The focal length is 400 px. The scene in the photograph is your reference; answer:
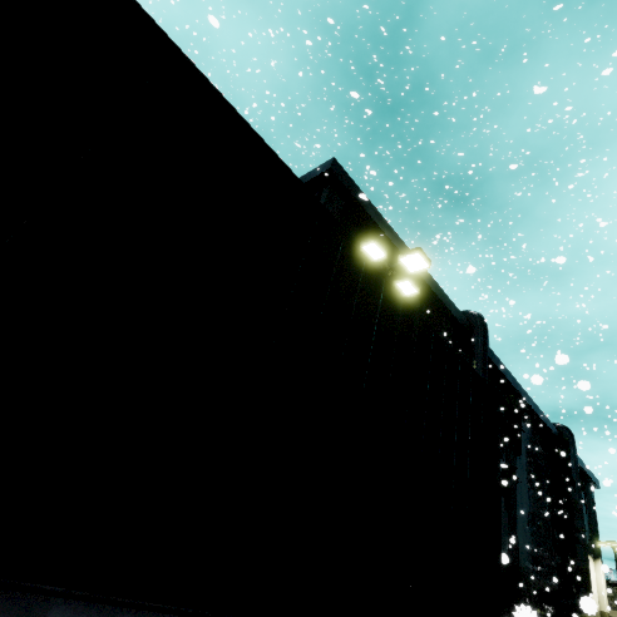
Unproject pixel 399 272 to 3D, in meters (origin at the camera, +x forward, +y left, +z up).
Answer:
(19.56, -4.58, 1.85)

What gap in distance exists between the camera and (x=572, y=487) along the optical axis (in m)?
28.8

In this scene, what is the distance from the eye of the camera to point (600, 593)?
3279 centimetres

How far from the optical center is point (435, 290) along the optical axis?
796 inches

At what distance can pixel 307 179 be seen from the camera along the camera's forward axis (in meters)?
16.5

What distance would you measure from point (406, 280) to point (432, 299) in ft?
31.0

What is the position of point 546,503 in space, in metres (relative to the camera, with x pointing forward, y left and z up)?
(28.42, -17.41, -14.06)

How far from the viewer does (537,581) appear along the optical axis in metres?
24.2

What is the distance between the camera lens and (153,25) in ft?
6.99

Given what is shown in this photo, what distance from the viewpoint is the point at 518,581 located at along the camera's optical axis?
2112 cm

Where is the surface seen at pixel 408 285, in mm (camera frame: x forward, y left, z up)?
(11998, -3075, 753)

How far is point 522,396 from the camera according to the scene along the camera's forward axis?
2663cm

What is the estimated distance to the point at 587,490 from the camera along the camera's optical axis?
3711 cm
